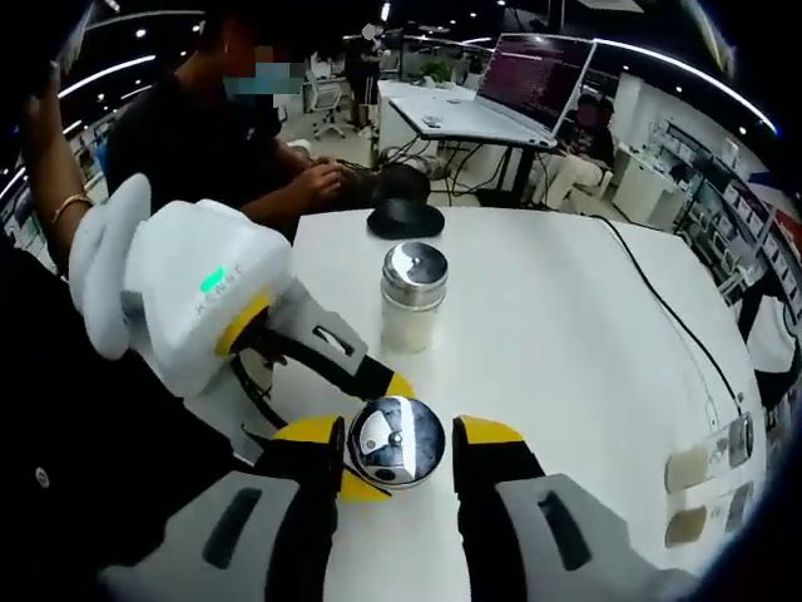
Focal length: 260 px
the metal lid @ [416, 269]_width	4.3 cm.
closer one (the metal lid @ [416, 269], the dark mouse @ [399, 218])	The metal lid.
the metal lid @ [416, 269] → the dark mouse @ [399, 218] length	17.6 cm.
